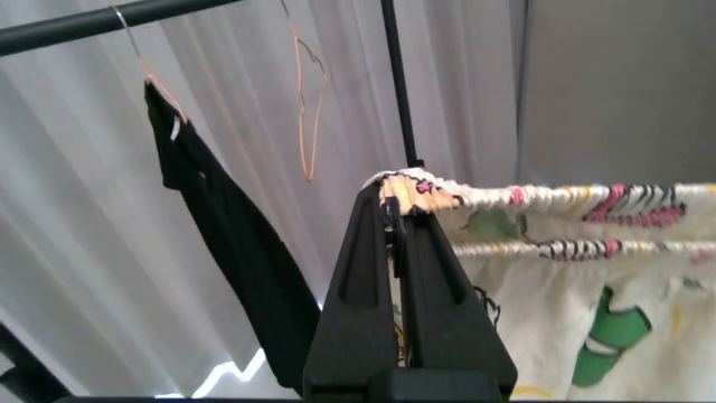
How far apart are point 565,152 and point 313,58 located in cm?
111.1

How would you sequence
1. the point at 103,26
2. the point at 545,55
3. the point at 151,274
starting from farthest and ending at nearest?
1. the point at 545,55
2. the point at 151,274
3. the point at 103,26

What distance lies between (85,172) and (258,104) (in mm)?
456

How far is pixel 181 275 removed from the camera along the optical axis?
3.587 ft

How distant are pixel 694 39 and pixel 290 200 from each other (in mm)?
1299

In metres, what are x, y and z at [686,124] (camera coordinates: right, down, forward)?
(1.059, -0.249, 1.141)

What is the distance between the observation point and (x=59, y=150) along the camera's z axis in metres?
0.81

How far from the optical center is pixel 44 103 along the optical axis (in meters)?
0.76

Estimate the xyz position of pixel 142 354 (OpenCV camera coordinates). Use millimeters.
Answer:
(-653, 468, 1117)

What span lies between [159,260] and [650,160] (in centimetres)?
164.4

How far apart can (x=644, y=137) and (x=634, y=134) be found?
0.101 feet

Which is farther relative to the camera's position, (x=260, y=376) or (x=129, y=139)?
(x=260, y=376)

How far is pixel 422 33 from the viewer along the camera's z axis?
1.17 metres

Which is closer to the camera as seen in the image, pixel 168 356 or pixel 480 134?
pixel 168 356

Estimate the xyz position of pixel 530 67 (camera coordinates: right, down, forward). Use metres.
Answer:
(0.712, -0.544, 1.450)

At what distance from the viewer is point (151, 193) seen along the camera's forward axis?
96.4 cm

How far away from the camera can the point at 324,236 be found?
1.31 meters

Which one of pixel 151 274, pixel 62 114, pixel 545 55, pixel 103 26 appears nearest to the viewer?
pixel 103 26

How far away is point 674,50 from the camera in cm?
109.2

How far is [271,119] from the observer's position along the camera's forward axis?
41.71 inches

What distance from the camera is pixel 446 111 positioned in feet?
4.44

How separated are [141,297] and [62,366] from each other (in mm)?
264

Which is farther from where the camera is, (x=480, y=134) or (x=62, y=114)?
(x=480, y=134)
